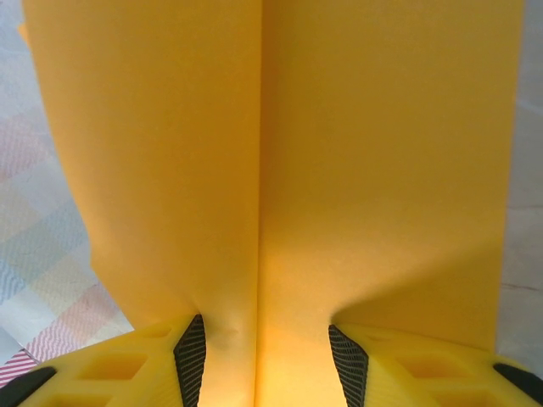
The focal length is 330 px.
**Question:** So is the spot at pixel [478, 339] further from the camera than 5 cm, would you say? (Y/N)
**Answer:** Y

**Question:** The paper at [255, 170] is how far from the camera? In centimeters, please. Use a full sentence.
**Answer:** The camera is separated from the paper at [255, 170] by 6.8 cm.

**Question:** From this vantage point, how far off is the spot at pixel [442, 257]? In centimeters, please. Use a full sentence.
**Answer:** The picture puts the spot at pixel [442, 257] at a depth of 5.8 cm.

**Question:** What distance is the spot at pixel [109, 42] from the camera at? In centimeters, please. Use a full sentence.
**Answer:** The z-distance from the camera to the spot at pixel [109, 42] is 6.5 cm.

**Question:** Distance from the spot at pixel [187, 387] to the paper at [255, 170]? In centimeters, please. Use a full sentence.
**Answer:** A straight line from the paper at [255, 170] to the spot at pixel [187, 387] would be 5.3 cm long.

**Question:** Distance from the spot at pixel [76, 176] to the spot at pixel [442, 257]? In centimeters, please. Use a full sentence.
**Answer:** The estimated distance from the spot at pixel [76, 176] to the spot at pixel [442, 257] is 9.0 cm.

